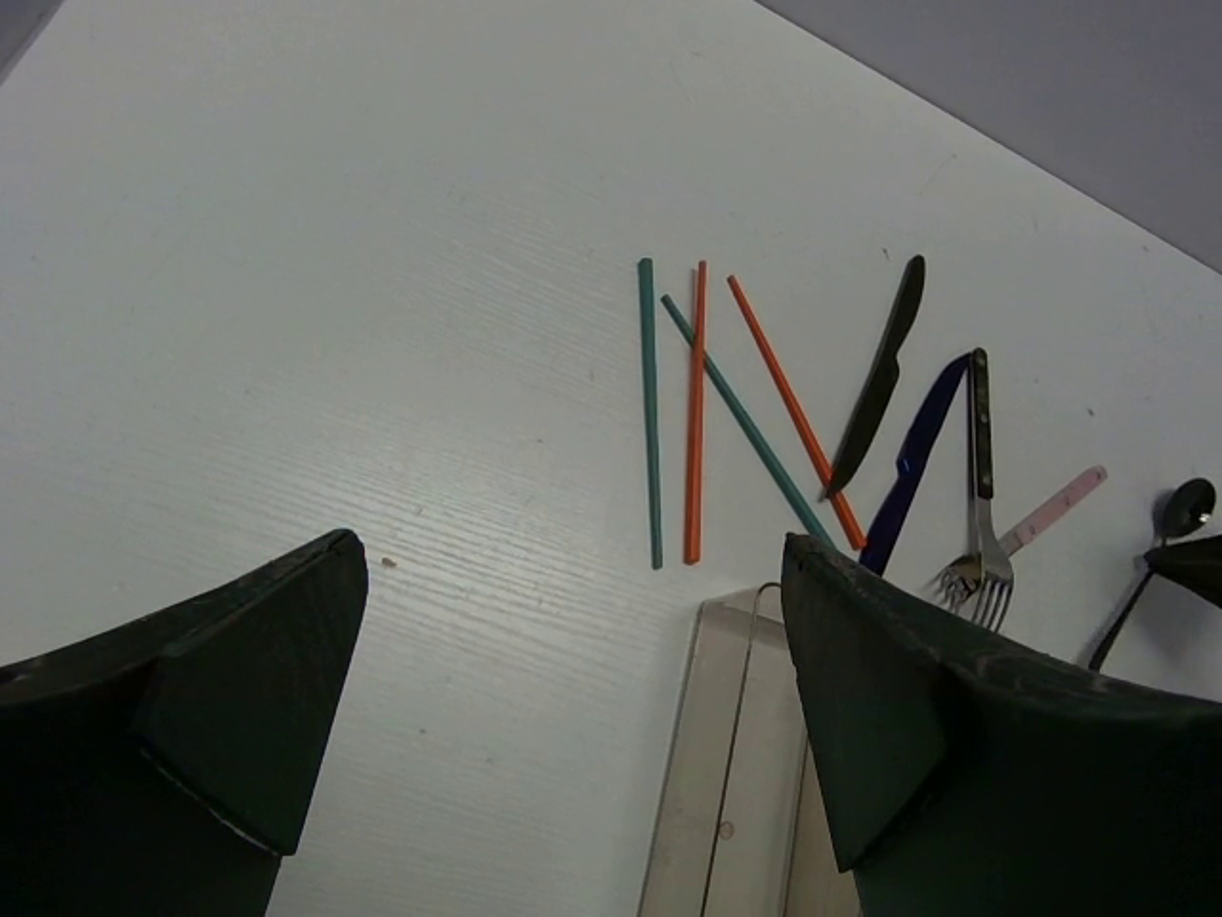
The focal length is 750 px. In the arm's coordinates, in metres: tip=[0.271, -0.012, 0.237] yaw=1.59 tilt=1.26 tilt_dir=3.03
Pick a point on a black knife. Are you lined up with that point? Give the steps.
Black knife: at (884, 373)
Where the gripper would land if lowered vertically: (404, 656)
Error right in the picture ≈ 0.294 m
Error up in the picture ≈ 0.193 m
Picture right, in the arm's axes = (cos(yaw), sin(yaw)) = (cos(1.59), sin(1.59)) = (-0.019, 1.000)
Picture up, in the arm's axes = (-sin(yaw), cos(yaw)) = (-1.000, -0.019)
Move = error right × picture right + error up × picture up = 0.294 × (-0.019, 1.000) + 0.193 × (-1.000, -0.019) = (-0.199, 0.290) m
New position = tip + move = (0.271, -0.012) + (-0.199, 0.290) = (0.072, 0.278) m
Distance to move = √((-0.199)² + 0.290²) = 0.352 m
Lined up (within 0.02 m)? 0.352 ≥ 0.02, so no
